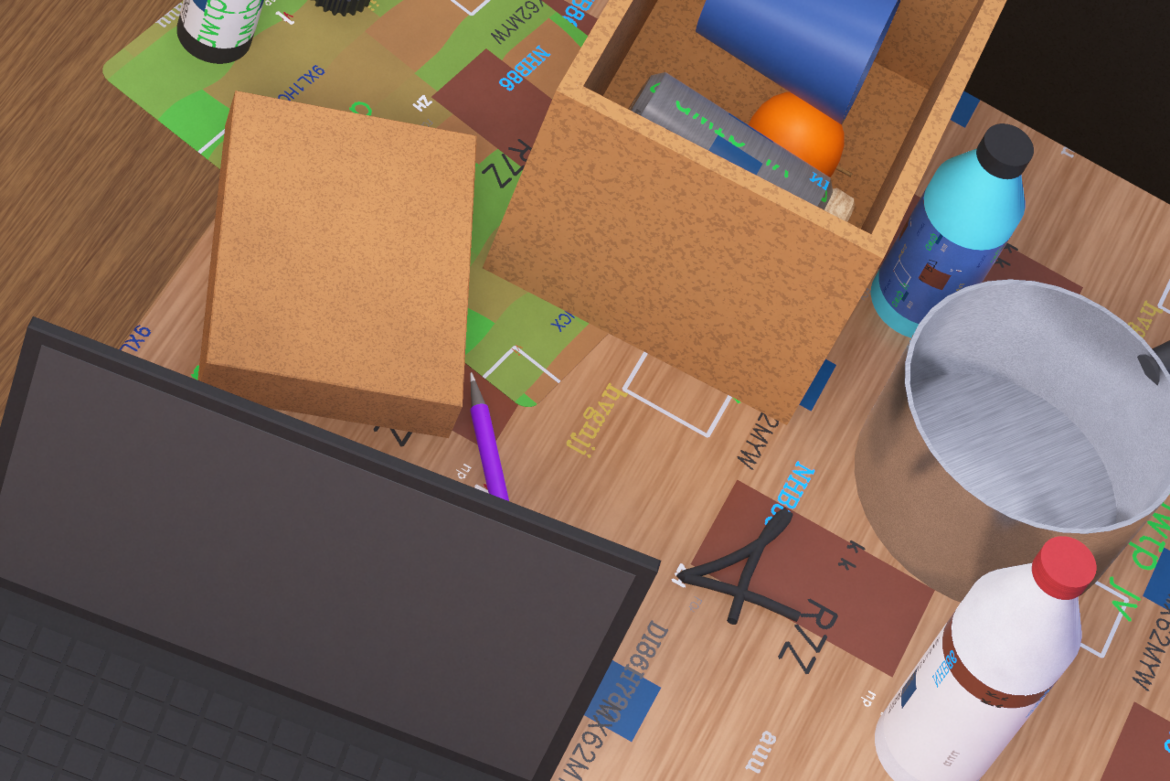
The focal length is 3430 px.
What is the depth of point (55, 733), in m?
1.754
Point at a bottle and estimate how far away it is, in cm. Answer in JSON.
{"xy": [987, 668], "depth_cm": 177.7}
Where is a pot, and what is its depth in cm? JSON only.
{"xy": [1015, 434], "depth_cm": 203.6}
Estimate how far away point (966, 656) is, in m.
1.785
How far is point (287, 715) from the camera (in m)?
1.795
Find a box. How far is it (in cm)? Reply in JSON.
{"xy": [340, 265], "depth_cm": 193.4}
